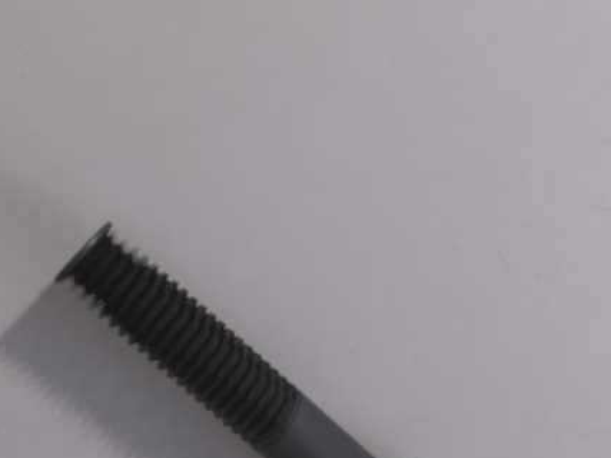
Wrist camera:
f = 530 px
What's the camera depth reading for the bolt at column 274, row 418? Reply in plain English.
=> Seen from the camera, the bolt at column 274, row 418 lies at a depth of 0.128 metres.
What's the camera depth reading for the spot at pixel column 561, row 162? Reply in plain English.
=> Seen from the camera, the spot at pixel column 561, row 162 lies at a depth of 0.144 metres.
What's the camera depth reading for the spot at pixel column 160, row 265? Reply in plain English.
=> Seen from the camera, the spot at pixel column 160, row 265 lies at a depth of 0.141 metres.
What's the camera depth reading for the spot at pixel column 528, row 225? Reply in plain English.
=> Seen from the camera, the spot at pixel column 528, row 225 lies at a depth of 0.148 metres.
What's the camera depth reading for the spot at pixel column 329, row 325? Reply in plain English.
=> Seen from the camera, the spot at pixel column 329, row 325 lies at a depth of 0.150 metres.
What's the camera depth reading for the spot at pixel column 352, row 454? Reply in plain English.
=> Seen from the camera, the spot at pixel column 352, row 454 lies at a depth of 0.137 metres.
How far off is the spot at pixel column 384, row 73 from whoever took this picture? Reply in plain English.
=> The spot at pixel column 384, row 73 lies at roughly 0.134 metres from the camera.
